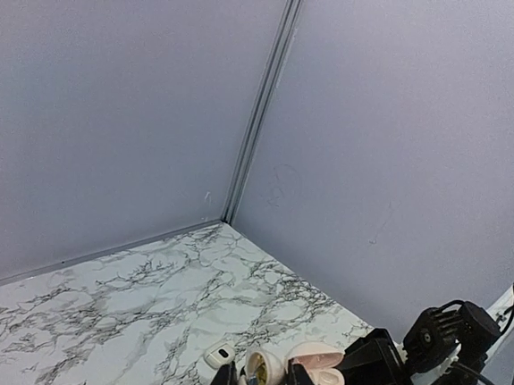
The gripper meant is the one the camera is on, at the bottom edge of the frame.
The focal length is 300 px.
left or right to line up w/ the charging case seen at (x=318, y=357)?
Answer: Right
Would moving the gripper 200 mm in its pointing direction leave it still before the charging case seen at (x=318, y=357)? (Y/N)
Answer: N
